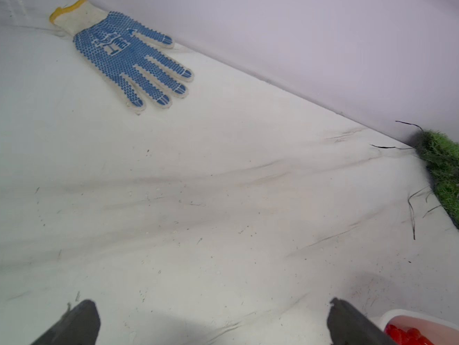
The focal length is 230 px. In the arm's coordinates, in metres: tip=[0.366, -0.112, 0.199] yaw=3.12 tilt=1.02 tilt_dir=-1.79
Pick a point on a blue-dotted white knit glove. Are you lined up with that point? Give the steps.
Blue-dotted white knit glove: pixel (113, 38)
Spot straight below the gripper: (163, 319)
Offset right in the picture: about -0.124 m
Offset up in the picture: about 0.365 m
Picture right, in the arm's axes = (cos(yaw), sin(yaw)) = (cos(3.12), sin(3.12)) = (-1.000, 0.022)
Picture up, in the arm's axes = (-sin(yaw), cos(yaw)) = (-0.022, -1.000)
Move = offset right * picture right + offset up * picture up = -0.124 * (-1.000, 0.022) + 0.365 * (-0.022, -1.000) = (0.116, -0.368) m
Target = tip + move = (0.366, -0.112) + (0.116, -0.368) = (0.482, -0.480) m
Length of the move = sqrt(0.116^2 + (-0.368)^2) = 0.386 m
Lined up (within 0.02 m)? 0.386 >= 0.02, so no
